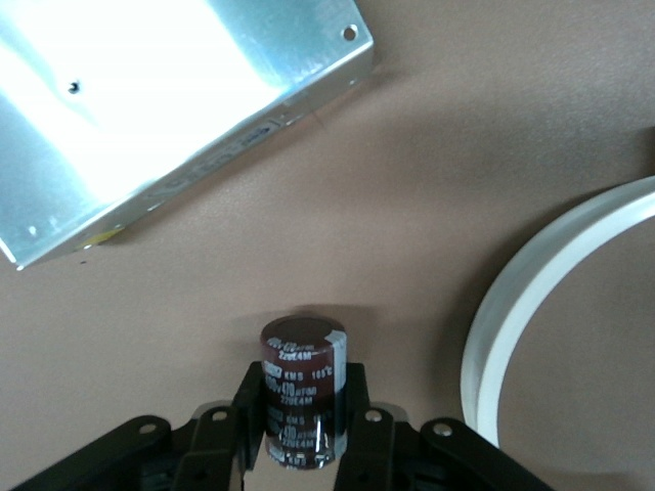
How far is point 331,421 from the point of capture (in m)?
0.13

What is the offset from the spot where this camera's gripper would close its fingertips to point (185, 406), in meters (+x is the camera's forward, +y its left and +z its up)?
(0.011, 0.054, -0.008)

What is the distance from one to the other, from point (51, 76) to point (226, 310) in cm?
9.8

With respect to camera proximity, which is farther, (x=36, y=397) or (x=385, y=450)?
(x=36, y=397)

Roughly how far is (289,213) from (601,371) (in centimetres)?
14.1

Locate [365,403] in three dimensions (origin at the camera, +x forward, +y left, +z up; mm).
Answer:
(128, -11, -50)

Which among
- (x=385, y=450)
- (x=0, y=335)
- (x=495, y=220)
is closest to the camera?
(x=385, y=450)

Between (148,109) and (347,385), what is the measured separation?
109 millimetres

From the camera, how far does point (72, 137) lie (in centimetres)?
11.5

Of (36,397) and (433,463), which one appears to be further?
(36,397)

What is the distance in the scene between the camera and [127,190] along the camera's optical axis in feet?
0.39

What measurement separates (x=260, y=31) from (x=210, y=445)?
0.11 metres

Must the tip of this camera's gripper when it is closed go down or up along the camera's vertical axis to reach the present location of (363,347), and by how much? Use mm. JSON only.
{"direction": "up", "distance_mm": 22}

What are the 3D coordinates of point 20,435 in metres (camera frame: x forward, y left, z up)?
(0.184, 0.145, -0.087)

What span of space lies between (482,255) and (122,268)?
14.5cm

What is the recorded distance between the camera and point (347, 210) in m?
0.15

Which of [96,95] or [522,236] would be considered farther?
[522,236]

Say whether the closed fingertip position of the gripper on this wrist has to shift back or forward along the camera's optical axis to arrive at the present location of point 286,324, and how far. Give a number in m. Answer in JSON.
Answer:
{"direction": "back", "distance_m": 0.021}

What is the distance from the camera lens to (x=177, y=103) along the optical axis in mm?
110

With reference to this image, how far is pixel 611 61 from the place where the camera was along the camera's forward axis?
0.14m

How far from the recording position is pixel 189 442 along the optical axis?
0.369 feet

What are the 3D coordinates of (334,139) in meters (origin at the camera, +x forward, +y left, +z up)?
(0.146, -0.001, 0.041)

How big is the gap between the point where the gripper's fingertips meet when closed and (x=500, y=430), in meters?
0.08

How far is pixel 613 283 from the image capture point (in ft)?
0.50

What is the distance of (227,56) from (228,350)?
0.11 m

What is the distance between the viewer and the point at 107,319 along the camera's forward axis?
0.17m

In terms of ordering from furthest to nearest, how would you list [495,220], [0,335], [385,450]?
[0,335], [495,220], [385,450]
